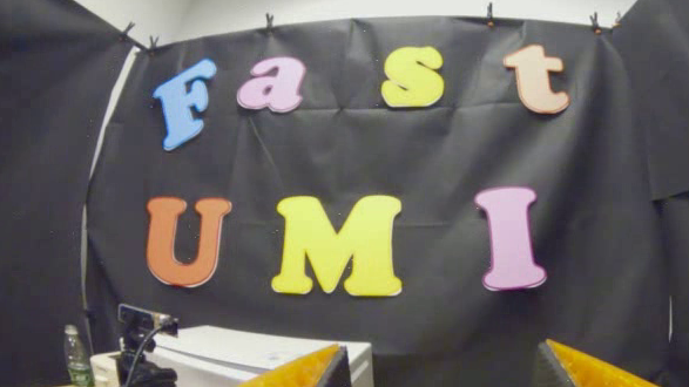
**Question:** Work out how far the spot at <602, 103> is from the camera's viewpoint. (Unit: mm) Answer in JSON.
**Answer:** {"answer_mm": 950}

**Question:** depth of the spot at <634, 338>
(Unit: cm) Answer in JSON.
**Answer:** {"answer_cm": 72.9}

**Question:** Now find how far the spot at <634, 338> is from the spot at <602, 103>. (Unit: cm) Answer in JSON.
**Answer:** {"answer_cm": 81.6}

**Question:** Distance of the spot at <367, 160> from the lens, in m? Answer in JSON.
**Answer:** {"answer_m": 1.101}

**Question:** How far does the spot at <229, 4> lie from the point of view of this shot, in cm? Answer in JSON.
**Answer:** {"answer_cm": 201.9}

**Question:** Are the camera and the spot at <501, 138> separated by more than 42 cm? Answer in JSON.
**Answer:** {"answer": true}

